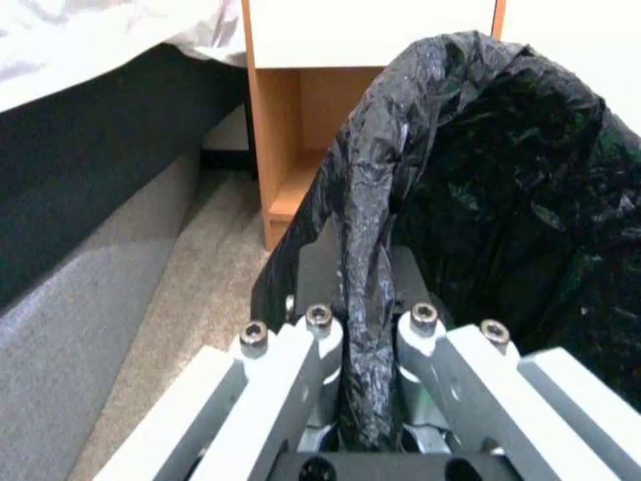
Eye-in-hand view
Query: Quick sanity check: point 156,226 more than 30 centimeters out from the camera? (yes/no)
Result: yes
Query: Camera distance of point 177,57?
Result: 49.0 centimeters.
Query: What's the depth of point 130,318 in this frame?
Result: Point 130,318 sits about 50.4 centimeters away.
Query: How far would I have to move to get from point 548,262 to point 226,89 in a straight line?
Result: Around 63.1 centimeters.
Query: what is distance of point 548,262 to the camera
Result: 21.7 centimeters or so.
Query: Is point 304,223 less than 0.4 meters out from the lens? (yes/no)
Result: yes
